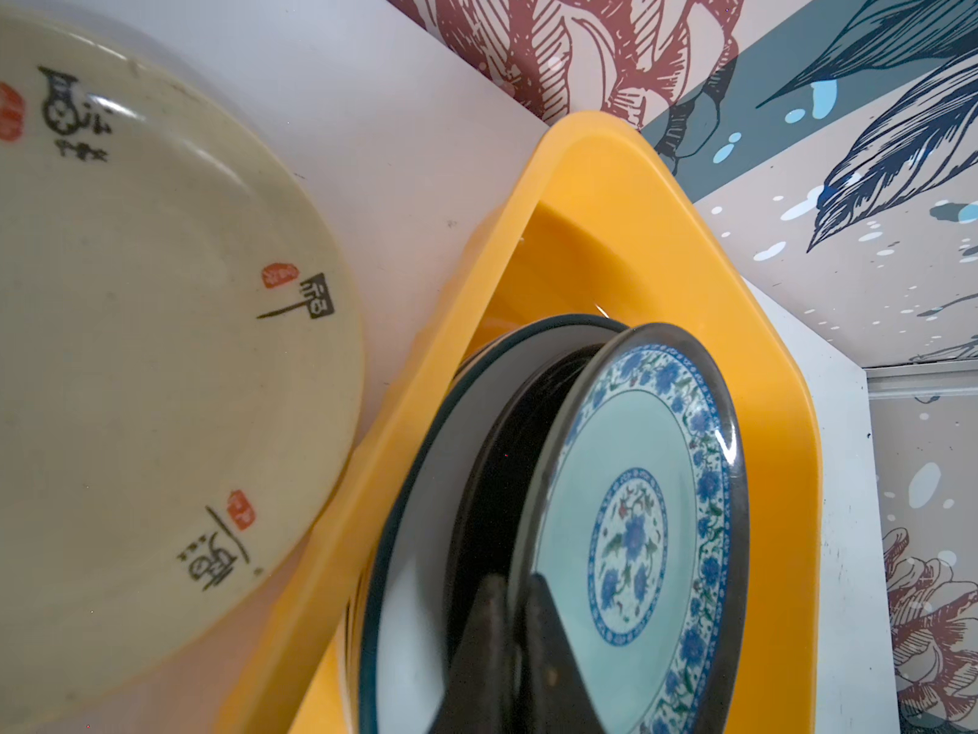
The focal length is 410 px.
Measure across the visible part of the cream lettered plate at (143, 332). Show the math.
Real size ≈ 14.6 cm
Opposite edges: (144, 65), (144, 668)
Size in pixels = 668 − 65 = 603 px
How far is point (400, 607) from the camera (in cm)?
9.4
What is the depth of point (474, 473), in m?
0.11
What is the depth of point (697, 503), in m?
0.18
